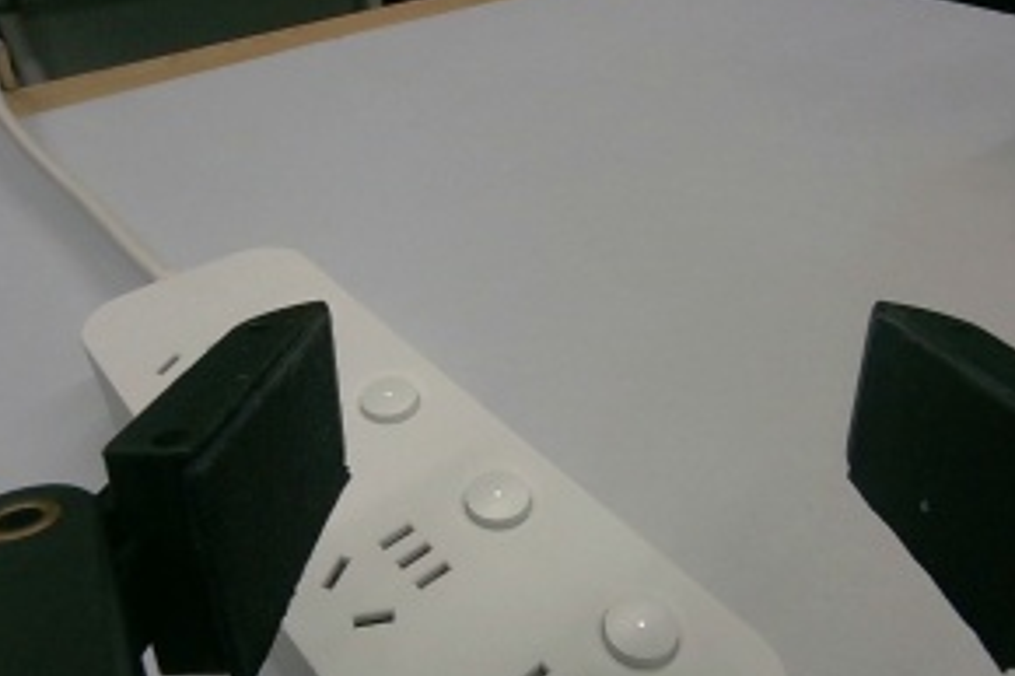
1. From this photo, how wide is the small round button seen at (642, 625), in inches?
0.6 inches.
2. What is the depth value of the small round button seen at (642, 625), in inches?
5.8 inches.
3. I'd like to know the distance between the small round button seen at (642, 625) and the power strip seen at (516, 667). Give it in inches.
1.0 inches.
